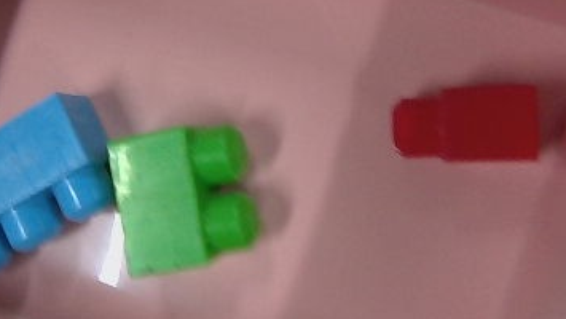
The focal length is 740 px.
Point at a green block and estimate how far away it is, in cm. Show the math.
Location: (180, 222)
Endpoints: (173, 130), (196, 265)
Apparent span = √((196 - 173)² + (265 - 130)²) = 137 px
Actual span ≈ 6.0 cm
Depth = focal length × actual span / apparent span = 740 × 6.0 / 137 = 32.4 cm
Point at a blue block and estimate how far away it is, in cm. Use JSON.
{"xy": [0, 195], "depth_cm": 35.0}
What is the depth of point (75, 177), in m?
0.344
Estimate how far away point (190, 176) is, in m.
0.324
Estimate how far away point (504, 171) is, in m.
0.326
